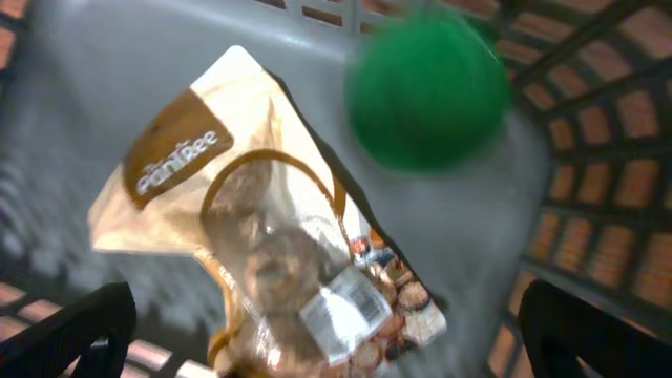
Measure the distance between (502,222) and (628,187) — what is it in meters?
0.078

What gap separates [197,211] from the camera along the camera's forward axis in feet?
0.637

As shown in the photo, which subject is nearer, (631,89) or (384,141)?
(631,89)

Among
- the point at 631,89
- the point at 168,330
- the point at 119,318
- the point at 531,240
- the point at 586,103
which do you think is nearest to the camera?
the point at 119,318

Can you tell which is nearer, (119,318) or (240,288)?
(119,318)

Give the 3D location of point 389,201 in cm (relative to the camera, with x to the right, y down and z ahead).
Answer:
(3.7, 0.9, 22.6)

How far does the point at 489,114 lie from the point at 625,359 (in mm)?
172

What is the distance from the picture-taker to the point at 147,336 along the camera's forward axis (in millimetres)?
226

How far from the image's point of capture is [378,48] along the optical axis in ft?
0.681

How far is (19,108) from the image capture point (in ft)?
0.776

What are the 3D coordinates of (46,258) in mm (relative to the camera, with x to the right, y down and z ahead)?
(-208, 52, 245)

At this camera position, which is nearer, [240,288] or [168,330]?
[240,288]

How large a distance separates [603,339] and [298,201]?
152 millimetres

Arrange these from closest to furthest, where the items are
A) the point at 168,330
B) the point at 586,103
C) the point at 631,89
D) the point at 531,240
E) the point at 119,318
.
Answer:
1. the point at 119,318
2. the point at 631,89
3. the point at 586,103
4. the point at 531,240
5. the point at 168,330

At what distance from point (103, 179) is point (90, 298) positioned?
19.5cm

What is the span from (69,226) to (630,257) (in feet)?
1.076

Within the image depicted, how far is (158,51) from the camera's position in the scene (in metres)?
0.236

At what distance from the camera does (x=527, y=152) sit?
0.213 metres

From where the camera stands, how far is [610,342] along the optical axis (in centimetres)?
6.4

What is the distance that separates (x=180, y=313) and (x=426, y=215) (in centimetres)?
18.3

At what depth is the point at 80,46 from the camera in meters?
0.239

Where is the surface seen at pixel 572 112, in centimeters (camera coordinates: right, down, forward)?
(12.6, -3.9, 17.7)

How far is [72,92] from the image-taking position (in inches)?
9.43
